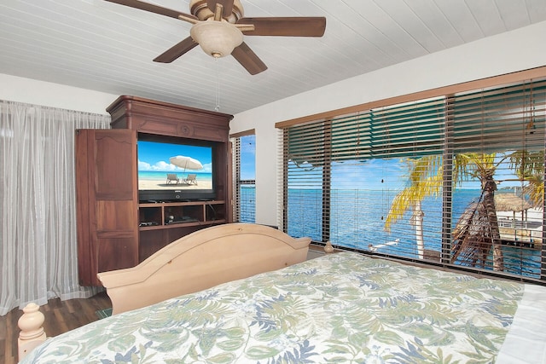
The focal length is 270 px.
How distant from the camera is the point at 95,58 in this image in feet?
7.47

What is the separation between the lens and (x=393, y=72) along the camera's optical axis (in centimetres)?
240

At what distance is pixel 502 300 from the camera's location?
123 cm

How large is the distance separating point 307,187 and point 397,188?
1.00 metres

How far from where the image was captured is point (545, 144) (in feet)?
5.70

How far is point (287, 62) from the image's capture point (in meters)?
2.37

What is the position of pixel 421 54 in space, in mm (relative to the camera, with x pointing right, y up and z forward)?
(1192, 1024, 2211)

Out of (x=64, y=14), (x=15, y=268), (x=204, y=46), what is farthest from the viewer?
(x=15, y=268)

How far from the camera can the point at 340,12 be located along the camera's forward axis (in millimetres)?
1688

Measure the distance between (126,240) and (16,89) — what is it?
1831 millimetres

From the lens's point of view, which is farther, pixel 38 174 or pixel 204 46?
pixel 38 174

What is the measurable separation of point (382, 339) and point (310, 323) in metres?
0.26

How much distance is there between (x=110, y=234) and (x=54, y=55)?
1.69m

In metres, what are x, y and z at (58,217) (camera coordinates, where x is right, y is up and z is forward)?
(-2.32, -0.39, 2.97)

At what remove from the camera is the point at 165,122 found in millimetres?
3166

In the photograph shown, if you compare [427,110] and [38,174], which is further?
[38,174]

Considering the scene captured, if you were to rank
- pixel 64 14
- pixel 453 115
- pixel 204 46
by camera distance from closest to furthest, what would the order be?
1. pixel 204 46
2. pixel 64 14
3. pixel 453 115

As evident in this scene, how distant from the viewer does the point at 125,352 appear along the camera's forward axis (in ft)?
2.88

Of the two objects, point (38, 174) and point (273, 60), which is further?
point (38, 174)

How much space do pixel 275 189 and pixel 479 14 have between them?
7.99 ft

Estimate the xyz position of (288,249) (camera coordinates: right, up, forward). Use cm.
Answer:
(12, -53, 214)

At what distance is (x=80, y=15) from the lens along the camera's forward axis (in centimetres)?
172

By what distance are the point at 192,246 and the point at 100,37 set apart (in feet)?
5.39
